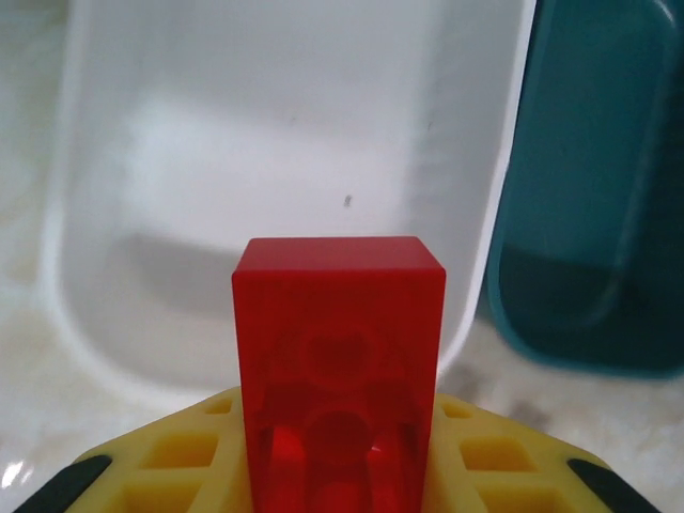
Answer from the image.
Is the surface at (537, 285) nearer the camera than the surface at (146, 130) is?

No.

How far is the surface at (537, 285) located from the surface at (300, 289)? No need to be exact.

25cm.

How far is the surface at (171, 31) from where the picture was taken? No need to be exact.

19cm.

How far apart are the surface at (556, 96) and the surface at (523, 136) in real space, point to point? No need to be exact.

3cm.

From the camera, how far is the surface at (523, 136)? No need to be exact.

25cm.

